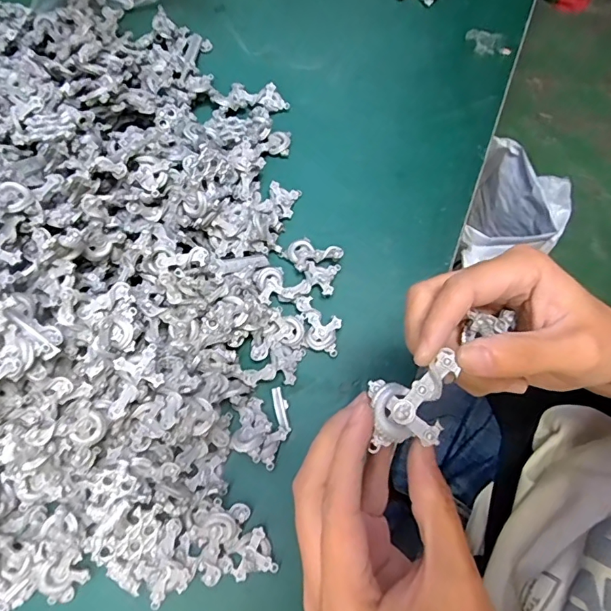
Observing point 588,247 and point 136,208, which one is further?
point 588,247

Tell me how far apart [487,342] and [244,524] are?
215mm

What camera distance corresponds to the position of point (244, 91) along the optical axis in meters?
0.44

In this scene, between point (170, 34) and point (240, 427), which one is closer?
point (240, 427)

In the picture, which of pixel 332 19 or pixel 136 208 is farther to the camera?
pixel 332 19

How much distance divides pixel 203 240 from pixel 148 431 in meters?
0.15

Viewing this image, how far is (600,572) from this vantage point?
0.785 ft

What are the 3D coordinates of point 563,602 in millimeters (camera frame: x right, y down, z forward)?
(139, 160, 257)

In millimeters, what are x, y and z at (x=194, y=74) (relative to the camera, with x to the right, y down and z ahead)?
(-110, -228, 451)

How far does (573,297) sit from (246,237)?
0.23 metres

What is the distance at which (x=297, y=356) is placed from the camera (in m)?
0.36

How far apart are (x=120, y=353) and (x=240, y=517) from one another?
0.450 feet

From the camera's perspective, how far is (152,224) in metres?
0.34

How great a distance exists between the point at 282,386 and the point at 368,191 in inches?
7.50

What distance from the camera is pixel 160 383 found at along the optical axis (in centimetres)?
30.5

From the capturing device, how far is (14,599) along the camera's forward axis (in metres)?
0.30

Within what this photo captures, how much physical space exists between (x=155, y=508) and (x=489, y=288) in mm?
246

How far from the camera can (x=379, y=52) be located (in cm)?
47.8

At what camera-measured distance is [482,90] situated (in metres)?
0.45

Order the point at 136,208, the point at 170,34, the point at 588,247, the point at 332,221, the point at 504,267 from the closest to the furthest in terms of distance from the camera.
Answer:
the point at 504,267 → the point at 136,208 → the point at 332,221 → the point at 170,34 → the point at 588,247

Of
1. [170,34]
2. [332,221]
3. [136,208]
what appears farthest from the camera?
[170,34]

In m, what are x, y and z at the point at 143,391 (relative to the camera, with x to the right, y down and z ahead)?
(-0.106, 0.056, 0.303)

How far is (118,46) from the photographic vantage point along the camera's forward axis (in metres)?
0.44
